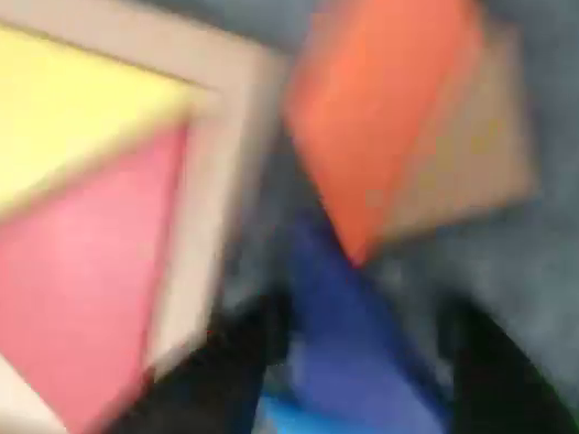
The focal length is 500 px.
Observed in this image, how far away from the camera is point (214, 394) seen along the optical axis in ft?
0.301

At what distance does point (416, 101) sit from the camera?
3.59 inches

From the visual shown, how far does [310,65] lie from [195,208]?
3.7 cm

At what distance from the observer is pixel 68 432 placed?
13.1 centimetres

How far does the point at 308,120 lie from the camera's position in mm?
92

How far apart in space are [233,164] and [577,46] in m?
0.069

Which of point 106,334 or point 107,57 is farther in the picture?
point 106,334

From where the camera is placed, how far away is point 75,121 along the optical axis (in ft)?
0.320

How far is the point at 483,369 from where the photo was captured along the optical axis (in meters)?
0.094

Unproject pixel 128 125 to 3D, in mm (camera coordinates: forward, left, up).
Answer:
(97, 31, 18)

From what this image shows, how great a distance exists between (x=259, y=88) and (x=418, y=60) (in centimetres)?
2.9

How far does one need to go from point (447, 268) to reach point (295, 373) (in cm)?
4.5

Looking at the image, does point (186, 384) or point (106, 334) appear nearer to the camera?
point (186, 384)

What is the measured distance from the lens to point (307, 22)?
9.5 centimetres

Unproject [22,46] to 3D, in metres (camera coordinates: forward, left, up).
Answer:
(0.093, 0.048, 0.031)

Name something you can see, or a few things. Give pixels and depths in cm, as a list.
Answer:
- tray [225, 181]: 9.8 cm

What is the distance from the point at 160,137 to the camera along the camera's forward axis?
9.7cm
